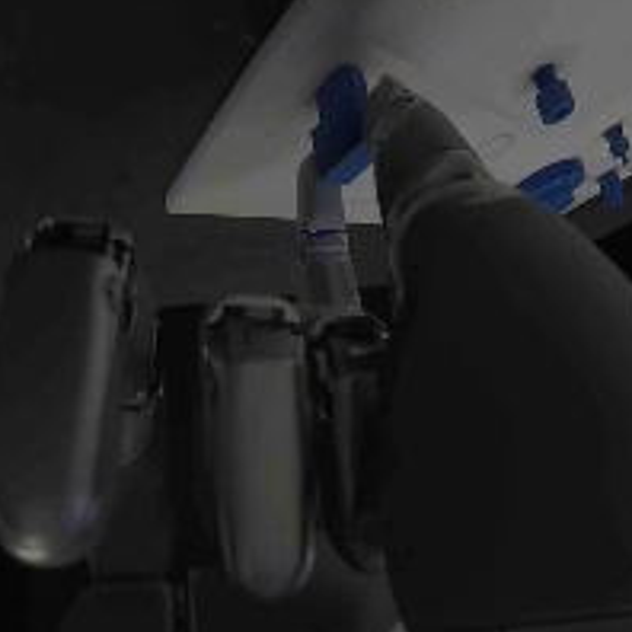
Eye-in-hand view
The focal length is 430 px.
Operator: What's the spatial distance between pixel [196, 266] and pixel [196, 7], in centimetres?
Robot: 16.5 cm
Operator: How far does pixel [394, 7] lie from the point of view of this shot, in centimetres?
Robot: 9.3 cm
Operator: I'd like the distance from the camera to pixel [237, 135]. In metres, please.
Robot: 0.151 m
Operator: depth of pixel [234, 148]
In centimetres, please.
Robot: 15.7 cm
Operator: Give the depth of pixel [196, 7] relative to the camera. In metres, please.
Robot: 0.106 m
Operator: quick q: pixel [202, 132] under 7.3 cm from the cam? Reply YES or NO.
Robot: NO
